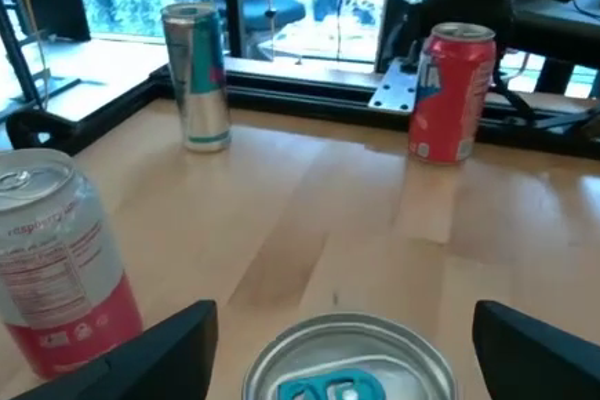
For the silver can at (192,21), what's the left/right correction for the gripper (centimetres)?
Left: 10.8 cm
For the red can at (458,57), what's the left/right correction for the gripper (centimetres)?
Right: 12.2 cm
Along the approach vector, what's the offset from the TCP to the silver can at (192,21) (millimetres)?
336 mm
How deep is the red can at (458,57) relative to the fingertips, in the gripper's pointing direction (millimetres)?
314 mm
